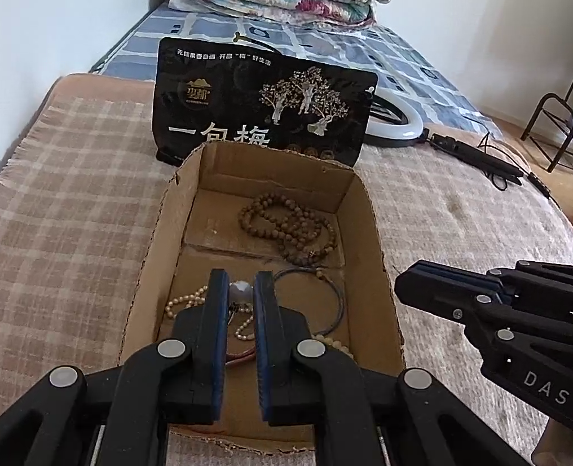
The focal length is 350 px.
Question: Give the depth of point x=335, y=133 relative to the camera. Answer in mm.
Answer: 373

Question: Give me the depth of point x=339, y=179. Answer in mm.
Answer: 348

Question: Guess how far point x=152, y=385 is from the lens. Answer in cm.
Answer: 6.7

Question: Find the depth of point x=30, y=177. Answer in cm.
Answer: 30.1

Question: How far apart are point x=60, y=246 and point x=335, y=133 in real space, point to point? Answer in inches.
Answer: 12.0

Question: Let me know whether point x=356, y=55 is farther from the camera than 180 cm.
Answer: nope

